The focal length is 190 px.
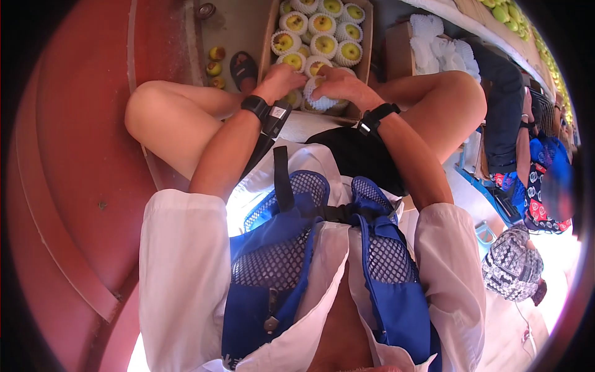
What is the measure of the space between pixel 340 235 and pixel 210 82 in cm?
70.3

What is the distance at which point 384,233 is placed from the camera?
0.229m

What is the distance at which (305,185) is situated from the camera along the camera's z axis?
0.348 meters

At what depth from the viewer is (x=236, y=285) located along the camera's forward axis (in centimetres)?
19.6

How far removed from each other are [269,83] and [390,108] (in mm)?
234

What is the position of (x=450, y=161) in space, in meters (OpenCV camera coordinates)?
(0.813, -0.162, 0.743)

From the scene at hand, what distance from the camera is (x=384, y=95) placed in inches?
16.57

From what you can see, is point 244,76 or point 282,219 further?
point 244,76

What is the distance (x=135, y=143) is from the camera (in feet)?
0.960

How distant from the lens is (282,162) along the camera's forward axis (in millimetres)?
391

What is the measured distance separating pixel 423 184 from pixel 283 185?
24.9cm

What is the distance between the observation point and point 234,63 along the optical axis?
0.549 m

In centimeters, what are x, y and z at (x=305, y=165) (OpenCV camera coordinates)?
(2.1, -5.7, 39.4)

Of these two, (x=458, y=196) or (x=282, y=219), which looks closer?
(x=282, y=219)

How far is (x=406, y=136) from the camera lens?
0.264 meters

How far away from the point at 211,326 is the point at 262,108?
350mm

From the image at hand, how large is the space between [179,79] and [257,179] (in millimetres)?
467

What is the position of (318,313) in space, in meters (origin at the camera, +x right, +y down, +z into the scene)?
(0.016, 0.082, 0.110)

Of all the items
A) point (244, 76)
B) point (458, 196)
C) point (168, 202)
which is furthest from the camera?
point (458, 196)

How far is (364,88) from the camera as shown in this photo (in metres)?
0.282

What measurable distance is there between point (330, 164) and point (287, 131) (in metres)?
0.384

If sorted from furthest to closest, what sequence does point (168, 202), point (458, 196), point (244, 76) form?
point (458, 196) → point (244, 76) → point (168, 202)
